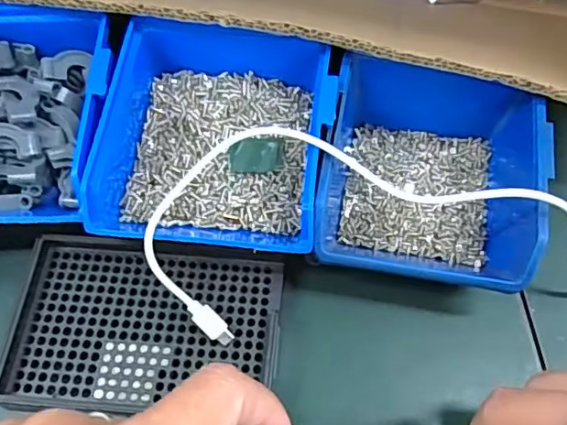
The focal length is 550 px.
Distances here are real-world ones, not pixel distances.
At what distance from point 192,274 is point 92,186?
2.76 inches

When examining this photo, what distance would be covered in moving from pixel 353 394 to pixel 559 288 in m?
0.134

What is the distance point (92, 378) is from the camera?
0.280m

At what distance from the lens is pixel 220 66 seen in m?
0.347

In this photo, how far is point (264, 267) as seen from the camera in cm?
30.3

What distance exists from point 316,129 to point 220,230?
3.06 inches

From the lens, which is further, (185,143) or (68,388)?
(185,143)

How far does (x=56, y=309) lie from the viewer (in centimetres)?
29.8

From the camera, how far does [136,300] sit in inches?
11.72

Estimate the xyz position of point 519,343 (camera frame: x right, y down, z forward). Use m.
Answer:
(0.128, 0.071, 0.294)

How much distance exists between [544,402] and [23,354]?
0.244 meters

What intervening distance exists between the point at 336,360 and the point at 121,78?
0.635 ft

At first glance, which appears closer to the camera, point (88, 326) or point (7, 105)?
point (88, 326)

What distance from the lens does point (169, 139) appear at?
13.04 inches

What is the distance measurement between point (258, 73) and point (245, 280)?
132 mm

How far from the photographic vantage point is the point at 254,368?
0.279 m

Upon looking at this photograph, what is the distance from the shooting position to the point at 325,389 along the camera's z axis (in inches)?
11.33

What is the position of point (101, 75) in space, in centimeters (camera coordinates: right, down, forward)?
(-9.9, -7.4, 30.2)

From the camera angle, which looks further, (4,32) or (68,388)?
(4,32)

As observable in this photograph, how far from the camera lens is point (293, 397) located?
0.932ft

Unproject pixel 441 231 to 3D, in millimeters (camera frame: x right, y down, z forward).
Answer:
(91, 11, 313)
